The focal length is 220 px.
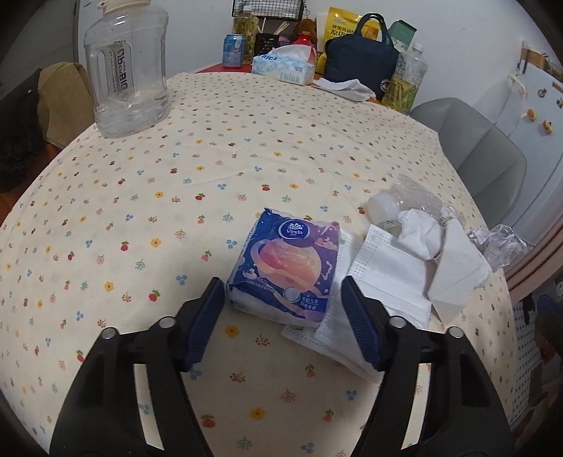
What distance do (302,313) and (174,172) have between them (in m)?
0.16

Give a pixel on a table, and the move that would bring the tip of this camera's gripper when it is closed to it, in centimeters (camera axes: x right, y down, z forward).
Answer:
(211, 148), offset (-7.4, -11.7, 8.1)

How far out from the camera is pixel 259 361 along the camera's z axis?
0.328ft

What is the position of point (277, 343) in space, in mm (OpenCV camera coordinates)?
(-2, 66, 108)

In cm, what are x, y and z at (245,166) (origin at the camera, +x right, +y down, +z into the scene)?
(-3.5, -5.6, 20.0)

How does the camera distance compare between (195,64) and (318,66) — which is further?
(195,64)

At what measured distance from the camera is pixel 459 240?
0.11 meters

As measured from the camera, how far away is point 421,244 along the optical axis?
0.422 feet

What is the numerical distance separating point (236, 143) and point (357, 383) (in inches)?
9.53

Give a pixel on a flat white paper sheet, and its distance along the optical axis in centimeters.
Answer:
[460, 272], 10.8 centimeters

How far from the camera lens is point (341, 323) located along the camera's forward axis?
11.4 centimetres

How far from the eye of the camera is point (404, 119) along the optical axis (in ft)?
1.41

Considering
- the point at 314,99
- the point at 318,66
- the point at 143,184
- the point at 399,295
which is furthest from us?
the point at 318,66

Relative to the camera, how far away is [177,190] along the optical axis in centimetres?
16.8

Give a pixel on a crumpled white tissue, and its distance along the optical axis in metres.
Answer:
[421, 234], 0.129 metres

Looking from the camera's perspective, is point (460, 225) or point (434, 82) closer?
point (460, 225)

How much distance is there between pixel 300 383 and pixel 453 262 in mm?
125

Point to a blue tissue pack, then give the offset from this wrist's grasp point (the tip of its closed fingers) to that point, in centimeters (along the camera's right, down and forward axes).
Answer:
(287, 271), offset (0.4, -0.9, -1.1)

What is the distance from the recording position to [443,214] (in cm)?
13.9

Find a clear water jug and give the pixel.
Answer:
(127,67)

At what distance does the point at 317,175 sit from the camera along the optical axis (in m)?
0.21

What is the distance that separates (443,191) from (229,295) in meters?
0.32
